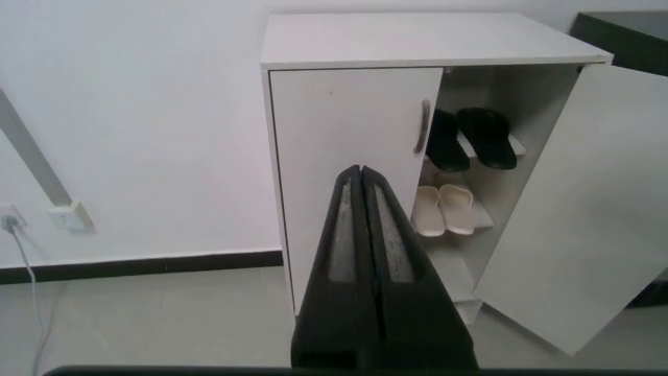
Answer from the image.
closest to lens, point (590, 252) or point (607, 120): point (607, 120)
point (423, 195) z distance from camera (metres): 0.866
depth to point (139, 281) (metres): 1.097
